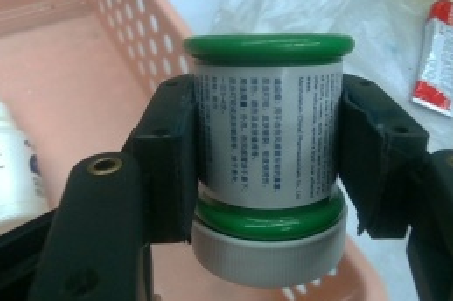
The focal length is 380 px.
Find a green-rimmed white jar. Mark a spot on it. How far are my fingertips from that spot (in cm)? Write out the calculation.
Where the fingertips would meet: at (262, 113), depth ~ 10.8 cm
Green-rimmed white jar: at (268, 224), depth ~ 9.1 cm
Ahead = object depth - fingertip depth = 9.1 - 10.8 = -1.7 cm
Right of the fingertips ~ 0.1 cm
Down from the fingertips ~ 2.7 cm
Straight-line distance = sqrt(ahead**2 + right**2 + down**2) = sqrt((-1.7)**2 + 0.1**2 + 2.7**2) = 3.2 cm
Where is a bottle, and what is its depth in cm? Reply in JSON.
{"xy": [0, 165], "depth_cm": 17.2}
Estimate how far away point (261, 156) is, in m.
0.088
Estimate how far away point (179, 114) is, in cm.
8.6
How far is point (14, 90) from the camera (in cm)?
22.9
